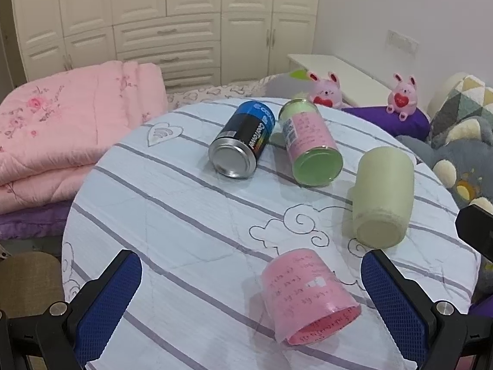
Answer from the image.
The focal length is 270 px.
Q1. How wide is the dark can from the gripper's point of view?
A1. 0.057 m.

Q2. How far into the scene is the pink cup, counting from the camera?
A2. 0.165 m.

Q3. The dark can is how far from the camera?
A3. 0.318 m.

